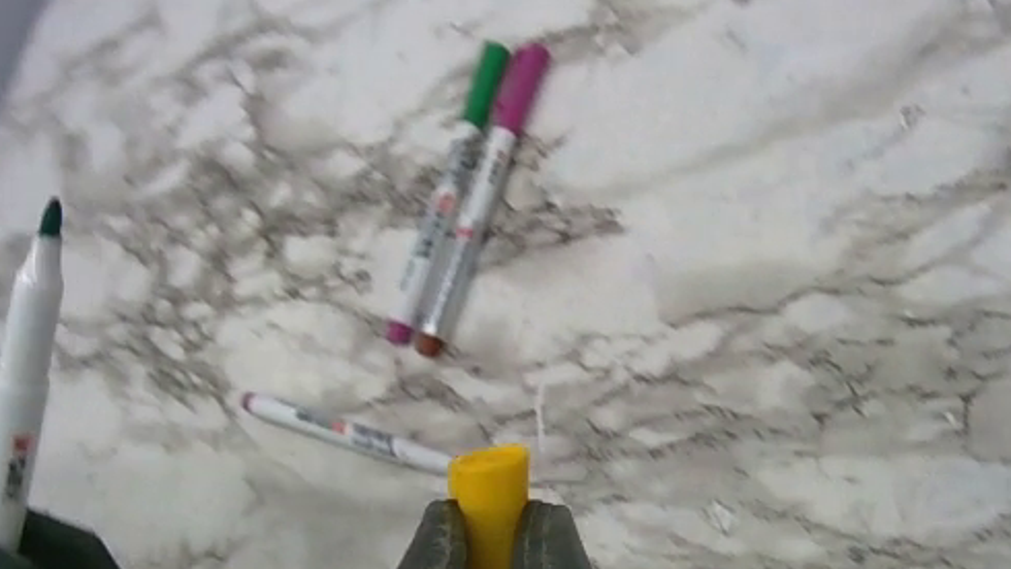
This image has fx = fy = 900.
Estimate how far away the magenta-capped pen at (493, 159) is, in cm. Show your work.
Physical size ≈ 14.2 cm
Edges: (424, 355), (535, 44)
Apparent size = √((535 - 424)² + (355 - 44)²) = 330 px
Distance from the camera = focal length · physical size / apparent size = 900 · 14.2 / 330 = 38.7 cm
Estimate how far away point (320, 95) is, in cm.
45.6
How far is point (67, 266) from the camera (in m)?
0.531
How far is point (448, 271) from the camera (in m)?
0.363
